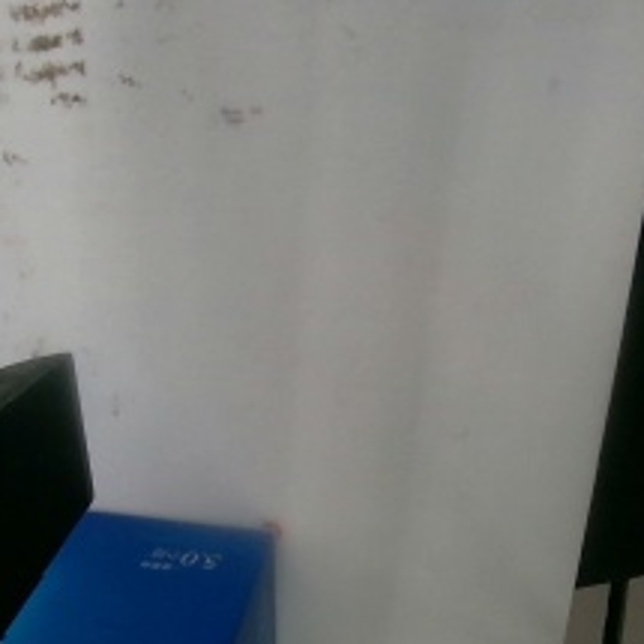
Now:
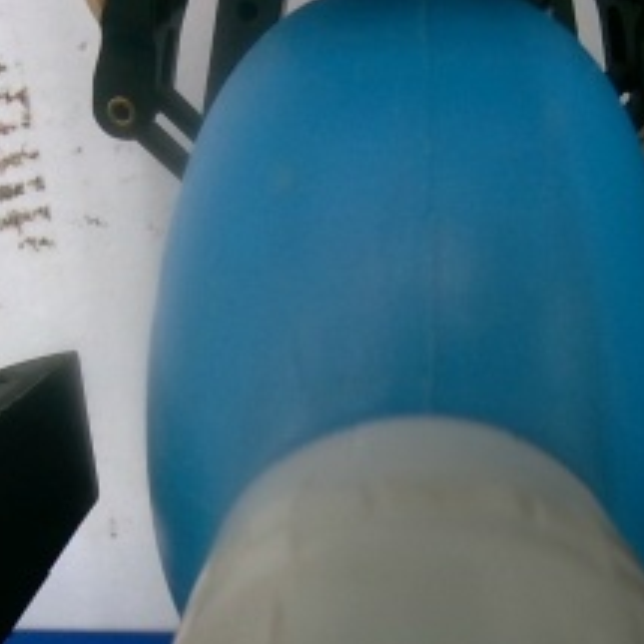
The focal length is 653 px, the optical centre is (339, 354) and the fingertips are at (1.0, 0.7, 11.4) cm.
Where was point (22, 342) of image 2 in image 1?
[45, 204]
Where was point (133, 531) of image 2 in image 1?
[135, 411]
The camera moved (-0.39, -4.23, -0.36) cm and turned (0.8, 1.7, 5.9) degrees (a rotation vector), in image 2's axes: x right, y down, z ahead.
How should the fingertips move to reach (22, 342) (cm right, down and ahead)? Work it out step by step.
In image 1: (45, 204)
Lens distortion: small
With the camera's turn undone = (45, 204) rotated by (-0.8, -1.7, -5.9) degrees = (9, 244)
Disparity in y = 244 - 342 = -98 px
Pixels from centre = 244 - 354 = -110 px
Depth = (focal length * move down - pixels from centre * move ahead) / disparity = (653 * (-4.23) - (-110) * (-0.36)) / (-98) = (-2762.19 - 39.6) / (-98) = -2801.79 / (-98) = 28.6 cm
Right of the camera = (x - centre x) * depth / focal length = (22 - 339) * 28.6 / 653 = -13.9 cm
Down from the camera = (y - centre y) * depth / focal length = (342 - 354) * 28.6 / 653 = -0.5 cm
Offset = (right, down, depth) - fingertips = (-13.9, -0.5, 28.6) - (1.0, 0.7, 11.4) = (-14.9, -1.2, 17.2) cm
If I closed now, would that point be between the fingertips? no
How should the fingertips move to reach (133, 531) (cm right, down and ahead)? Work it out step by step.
In image 1: (135, 411)
Lens distortion: small
With the camera's turn undone = (135, 411) rotated by (-0.8, -1.7, -5.9) degrees = (121, 443)
Disparity in y = 443 - 531 = -88 px
Pixels from centre = 443 - 354 = 89 px
Depth = (focal length * move down - pixels from centre * move ahead) / disparity = (653 * (-4.23) - 89 * (-0.36)) / (-88) = (-2762.19 - (-32.04)) / (-88) = -2730.15 / (-88) = 31.0 cm
Right of the camera = (x - centre x) * depth / focal length = (133 - 339) * 31.0 / 653 = -9.8 cm
Down from the camera = (y - centre y) * depth / focal length = (531 - 354) * 31.0 / 653 = 8.4 cm
Offset = (right, down, depth) - fingertips = (-9.8, 8.4, 31.0) - (1.0, 0.7, 11.4) = (-10.8, 7.7, 19.6) cm
If I closed now, would that point be between the fingertips? no
